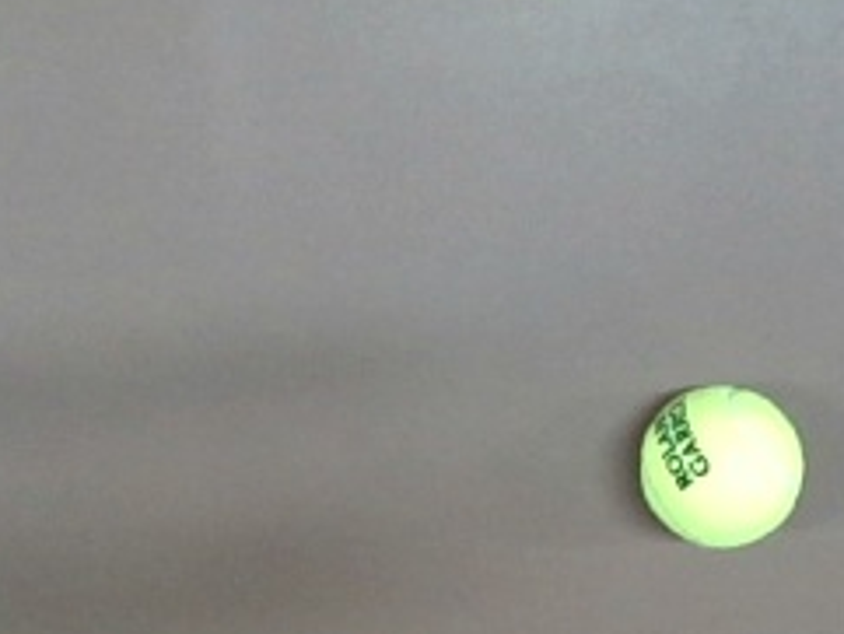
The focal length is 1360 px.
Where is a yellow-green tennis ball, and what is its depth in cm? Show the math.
Position in the image: (719, 464)
Edges: (642, 467), (803, 467)
Size in pixels = 803 - 642 = 161 px
True size ≈ 6.6 cm
Depth = focal length * true size / size in pixels = 1360 * 6.6 / 161 = 55.8 cm
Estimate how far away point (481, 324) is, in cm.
60.1
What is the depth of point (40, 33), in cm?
57.9
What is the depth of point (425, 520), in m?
0.62
